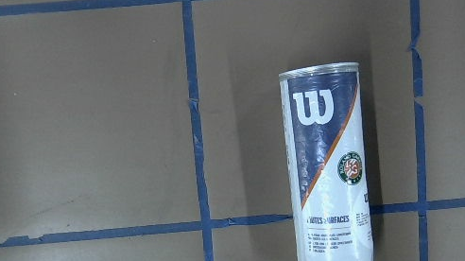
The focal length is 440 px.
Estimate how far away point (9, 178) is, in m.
0.462
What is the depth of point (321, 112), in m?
0.396
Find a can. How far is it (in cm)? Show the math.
Pixel: (319, 95)
Endpoints: (290, 181), (365, 174)
Size in the image = sqrt((365 - 290)^2 + (181 - 174)^2) = 75 px
Actual size ≈ 7.0 cm
Distance from the camera = focal length * actual size / size in the image = 440 * 7.0 / 75 = 41.1 cm
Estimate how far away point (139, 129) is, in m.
0.461
